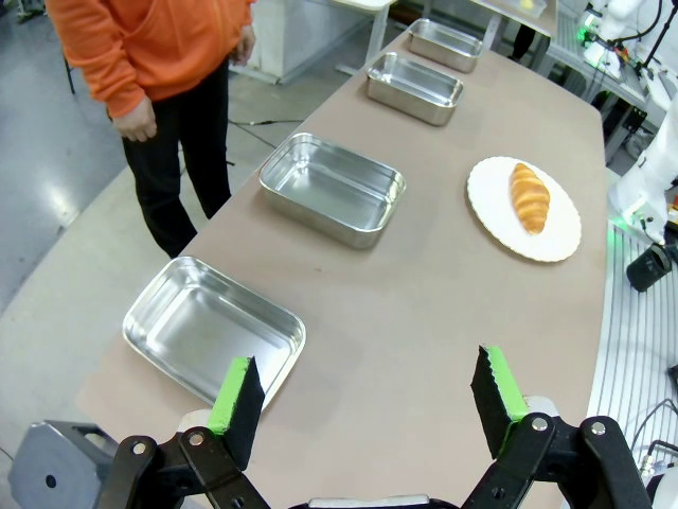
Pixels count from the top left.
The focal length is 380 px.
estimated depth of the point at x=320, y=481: 0.363 m
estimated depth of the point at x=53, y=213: 1.483 m
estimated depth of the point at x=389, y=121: 0.680 m
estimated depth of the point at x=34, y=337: 1.186 m
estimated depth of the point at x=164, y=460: 0.091 m
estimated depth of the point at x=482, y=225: 0.574 m
